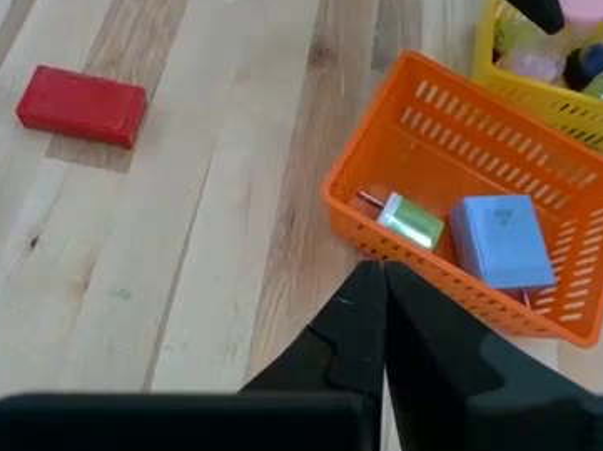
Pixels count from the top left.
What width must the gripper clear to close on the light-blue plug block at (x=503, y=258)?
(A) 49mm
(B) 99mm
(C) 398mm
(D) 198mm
(A) 49mm
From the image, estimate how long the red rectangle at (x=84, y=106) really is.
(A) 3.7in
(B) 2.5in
(B) 2.5in
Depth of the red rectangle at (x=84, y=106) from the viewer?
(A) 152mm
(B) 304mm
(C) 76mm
(B) 304mm
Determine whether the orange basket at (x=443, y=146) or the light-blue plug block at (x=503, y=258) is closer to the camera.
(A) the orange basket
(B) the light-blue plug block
(B) the light-blue plug block
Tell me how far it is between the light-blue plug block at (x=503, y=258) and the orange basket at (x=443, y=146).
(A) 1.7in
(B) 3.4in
(B) 3.4in
